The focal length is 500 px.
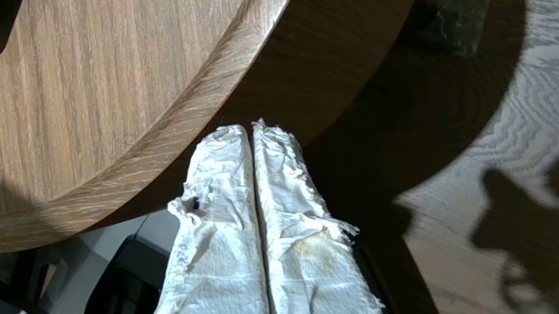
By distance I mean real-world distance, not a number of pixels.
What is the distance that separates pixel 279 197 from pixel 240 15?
8.6 centimetres

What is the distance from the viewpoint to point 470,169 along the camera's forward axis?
72.0cm

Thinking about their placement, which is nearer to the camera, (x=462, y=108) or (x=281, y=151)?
(x=281, y=151)

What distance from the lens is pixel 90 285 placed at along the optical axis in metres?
0.627

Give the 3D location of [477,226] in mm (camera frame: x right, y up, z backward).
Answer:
(266, -96, -721)

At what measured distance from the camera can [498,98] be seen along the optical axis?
0.703 metres

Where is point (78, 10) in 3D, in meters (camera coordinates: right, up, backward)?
(-0.080, 0.059, -0.190)

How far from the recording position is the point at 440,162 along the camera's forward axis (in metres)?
0.734

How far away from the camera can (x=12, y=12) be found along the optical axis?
0.201 meters

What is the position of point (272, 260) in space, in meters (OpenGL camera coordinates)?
(-0.001, -0.018, -0.086)

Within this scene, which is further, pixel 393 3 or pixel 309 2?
pixel 393 3

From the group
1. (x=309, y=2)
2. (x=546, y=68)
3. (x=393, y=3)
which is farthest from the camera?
(x=546, y=68)

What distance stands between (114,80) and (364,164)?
615 mm

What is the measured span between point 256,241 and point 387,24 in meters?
0.201

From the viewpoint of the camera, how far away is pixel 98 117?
7.59 inches

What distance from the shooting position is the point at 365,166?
2.532 ft

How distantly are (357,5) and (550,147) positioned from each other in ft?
1.871

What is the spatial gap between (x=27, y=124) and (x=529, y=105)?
0.647 metres

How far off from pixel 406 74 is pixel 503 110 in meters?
0.134

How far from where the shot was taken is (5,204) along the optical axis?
21.2cm

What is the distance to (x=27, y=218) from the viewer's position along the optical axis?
0.668ft

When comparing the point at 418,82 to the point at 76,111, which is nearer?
the point at 76,111

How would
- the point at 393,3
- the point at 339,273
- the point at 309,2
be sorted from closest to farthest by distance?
the point at 339,273 < the point at 309,2 < the point at 393,3
